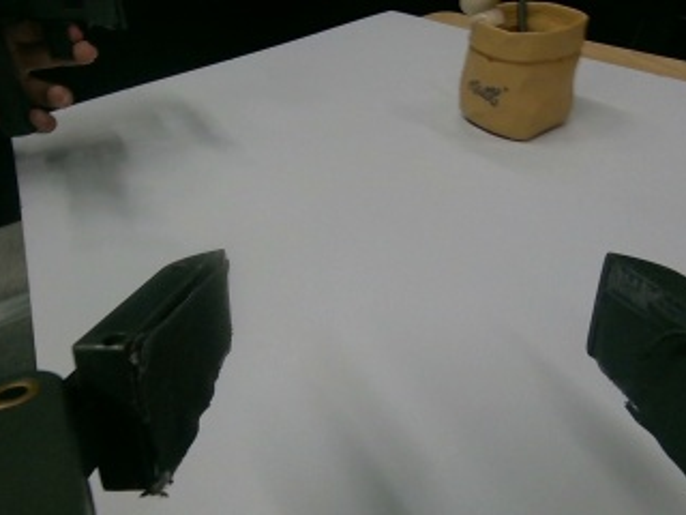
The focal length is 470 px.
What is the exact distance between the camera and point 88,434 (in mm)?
68

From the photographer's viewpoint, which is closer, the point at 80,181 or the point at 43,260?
the point at 43,260

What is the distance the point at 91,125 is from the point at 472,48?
1.269 feet

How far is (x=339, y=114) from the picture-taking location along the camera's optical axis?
0.42 metres

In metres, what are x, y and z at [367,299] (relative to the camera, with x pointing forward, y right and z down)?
(0.242, 0.013, 0.022)

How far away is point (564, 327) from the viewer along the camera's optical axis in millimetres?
209

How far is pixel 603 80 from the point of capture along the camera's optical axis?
0.40m

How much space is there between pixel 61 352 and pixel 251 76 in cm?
39.0

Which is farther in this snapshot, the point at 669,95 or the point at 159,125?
the point at 159,125

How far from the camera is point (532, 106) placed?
0.32 meters

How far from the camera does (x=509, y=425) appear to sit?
0.18 m

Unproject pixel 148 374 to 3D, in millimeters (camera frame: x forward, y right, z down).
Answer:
(67, -28, 17)

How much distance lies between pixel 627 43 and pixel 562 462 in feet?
5.81

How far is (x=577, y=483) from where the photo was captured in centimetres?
15.8

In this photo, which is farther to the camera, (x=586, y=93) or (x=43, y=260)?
(x=586, y=93)

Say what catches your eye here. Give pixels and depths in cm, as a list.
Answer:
- pot [522, 69]: 30.5 cm

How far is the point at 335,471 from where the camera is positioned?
0.580ft

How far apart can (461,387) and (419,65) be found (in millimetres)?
390
